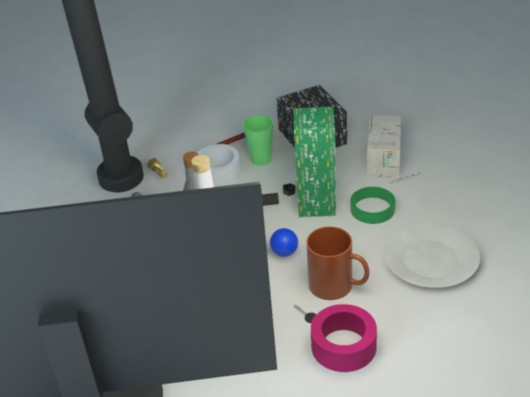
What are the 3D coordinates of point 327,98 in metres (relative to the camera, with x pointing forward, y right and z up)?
(1.953, 0.143, 0.229)

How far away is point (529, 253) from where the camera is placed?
64.82 inches

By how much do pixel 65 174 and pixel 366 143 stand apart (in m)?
0.690

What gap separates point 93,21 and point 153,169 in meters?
0.403

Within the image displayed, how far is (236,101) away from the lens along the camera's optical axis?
2134 mm

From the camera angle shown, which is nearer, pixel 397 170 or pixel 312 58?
pixel 397 170

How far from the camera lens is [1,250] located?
1141 mm

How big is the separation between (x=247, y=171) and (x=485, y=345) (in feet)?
2.223

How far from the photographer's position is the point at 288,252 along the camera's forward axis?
5.433 feet

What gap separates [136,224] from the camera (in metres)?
1.138

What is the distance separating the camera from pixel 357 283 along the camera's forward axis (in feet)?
5.166

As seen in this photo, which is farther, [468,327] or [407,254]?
[407,254]

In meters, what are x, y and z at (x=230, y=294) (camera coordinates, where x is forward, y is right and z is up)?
(1.239, -0.050, -0.138)

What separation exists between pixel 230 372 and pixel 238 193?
36.0 centimetres

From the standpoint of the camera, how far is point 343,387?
4.690ft

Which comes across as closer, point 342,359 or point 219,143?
point 342,359

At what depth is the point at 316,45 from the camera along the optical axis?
232.5cm
